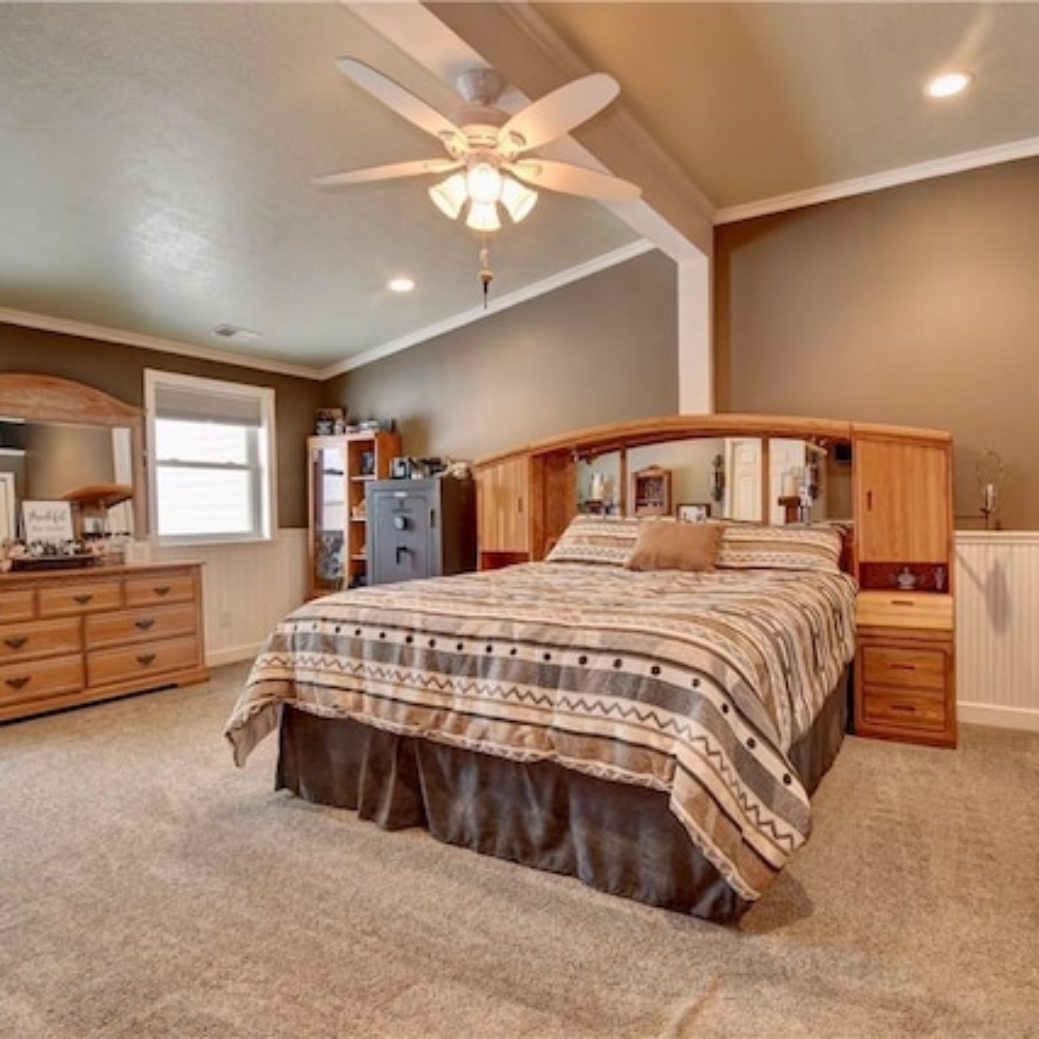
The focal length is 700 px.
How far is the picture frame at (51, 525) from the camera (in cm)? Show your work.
Endpoints: (21, 522), (73, 522)
Actual span ≈ 33.0 cm
Apparent span = 73 − 21 = 52 px
Depth = focal length × actual span / apparent span = 700 × 33.0 / 52 = 444.2 cm
